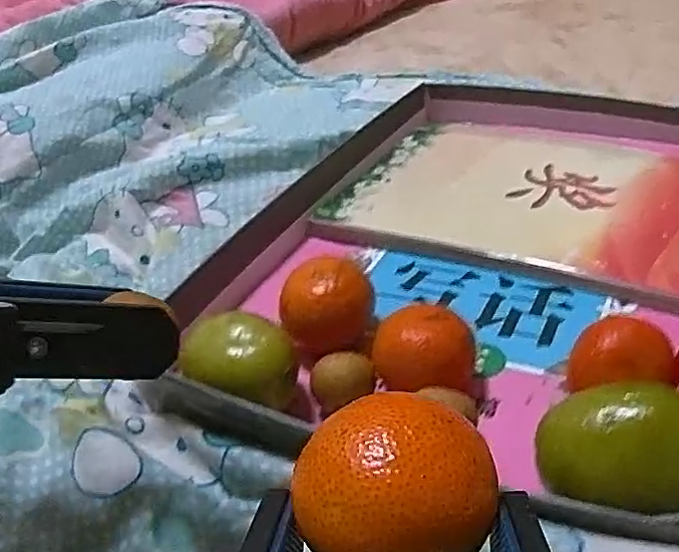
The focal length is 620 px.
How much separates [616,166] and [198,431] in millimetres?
266

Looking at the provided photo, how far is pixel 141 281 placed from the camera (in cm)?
35.2

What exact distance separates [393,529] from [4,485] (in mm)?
186

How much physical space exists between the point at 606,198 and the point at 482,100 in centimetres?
14.8

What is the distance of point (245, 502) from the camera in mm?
209

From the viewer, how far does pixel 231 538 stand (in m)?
0.197

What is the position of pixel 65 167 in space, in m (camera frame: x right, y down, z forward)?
(-0.211, -0.088, 0.442)

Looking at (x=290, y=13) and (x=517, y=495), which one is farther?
(x=290, y=13)

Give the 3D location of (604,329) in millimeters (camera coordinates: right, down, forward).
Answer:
(86, 16, 189)

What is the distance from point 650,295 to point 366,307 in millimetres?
120

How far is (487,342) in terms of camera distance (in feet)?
0.795

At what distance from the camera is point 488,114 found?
41.5 cm

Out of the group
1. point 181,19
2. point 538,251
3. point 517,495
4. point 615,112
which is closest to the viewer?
point 517,495

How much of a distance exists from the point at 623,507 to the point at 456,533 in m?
0.070

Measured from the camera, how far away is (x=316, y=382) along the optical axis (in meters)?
0.219

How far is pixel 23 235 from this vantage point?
406 mm

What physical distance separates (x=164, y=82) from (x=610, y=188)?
1.254 ft

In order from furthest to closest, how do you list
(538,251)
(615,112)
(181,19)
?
(181,19), (615,112), (538,251)

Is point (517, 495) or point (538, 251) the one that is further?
point (538, 251)

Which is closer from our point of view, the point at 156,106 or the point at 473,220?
the point at 473,220

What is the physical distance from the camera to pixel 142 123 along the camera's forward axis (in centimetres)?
49.5

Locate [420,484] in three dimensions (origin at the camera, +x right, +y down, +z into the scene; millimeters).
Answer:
(13, 34, 97)

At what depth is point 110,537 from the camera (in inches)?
7.50
